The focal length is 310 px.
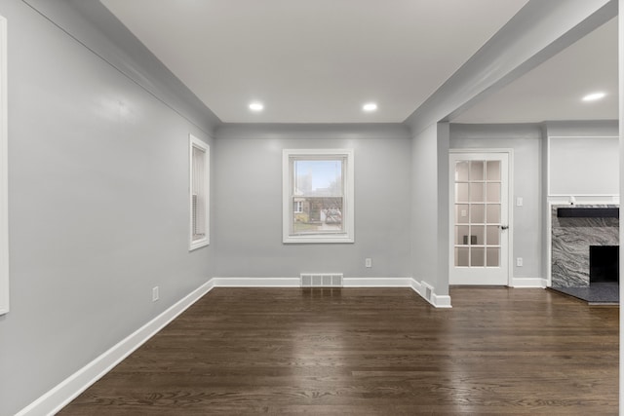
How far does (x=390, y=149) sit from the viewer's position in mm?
4812

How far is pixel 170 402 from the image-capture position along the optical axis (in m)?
1.98

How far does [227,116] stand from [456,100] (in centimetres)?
288

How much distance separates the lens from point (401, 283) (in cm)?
481

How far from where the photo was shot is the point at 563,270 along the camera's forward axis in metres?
4.68

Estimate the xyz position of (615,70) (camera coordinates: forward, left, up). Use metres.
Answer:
(2.83, -2.78, 1.26)

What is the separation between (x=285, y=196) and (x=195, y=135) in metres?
1.54

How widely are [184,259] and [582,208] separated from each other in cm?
564

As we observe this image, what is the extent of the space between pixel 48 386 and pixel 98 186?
1.27 meters

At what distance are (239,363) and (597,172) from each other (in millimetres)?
5652

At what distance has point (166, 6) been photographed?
1.91 m

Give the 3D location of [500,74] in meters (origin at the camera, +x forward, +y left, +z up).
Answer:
(2.43, -1.49, 1.05)

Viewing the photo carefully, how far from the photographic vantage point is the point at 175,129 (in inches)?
136

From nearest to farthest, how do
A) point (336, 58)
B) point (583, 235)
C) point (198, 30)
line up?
point (198, 30) → point (336, 58) → point (583, 235)

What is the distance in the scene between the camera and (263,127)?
15.6ft

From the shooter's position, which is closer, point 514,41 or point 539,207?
point 514,41

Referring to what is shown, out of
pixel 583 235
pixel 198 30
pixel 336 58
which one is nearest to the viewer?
pixel 198 30

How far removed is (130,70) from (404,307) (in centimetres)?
378

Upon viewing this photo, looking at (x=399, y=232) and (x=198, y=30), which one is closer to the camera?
(x=198, y=30)

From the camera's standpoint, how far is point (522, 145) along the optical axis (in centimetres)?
480

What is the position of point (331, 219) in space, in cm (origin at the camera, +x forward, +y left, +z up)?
(498, -32, -19)

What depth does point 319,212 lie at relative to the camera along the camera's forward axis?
4.97 m

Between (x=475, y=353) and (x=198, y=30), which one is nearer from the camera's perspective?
(x=198, y=30)
